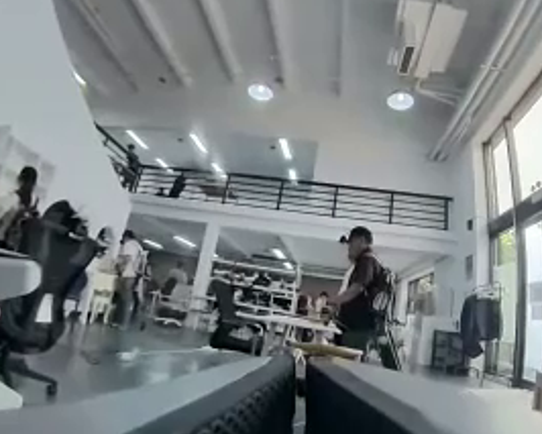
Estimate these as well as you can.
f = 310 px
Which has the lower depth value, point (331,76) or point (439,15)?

point (439,15)

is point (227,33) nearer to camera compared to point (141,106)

yep

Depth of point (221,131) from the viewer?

~7.25 m

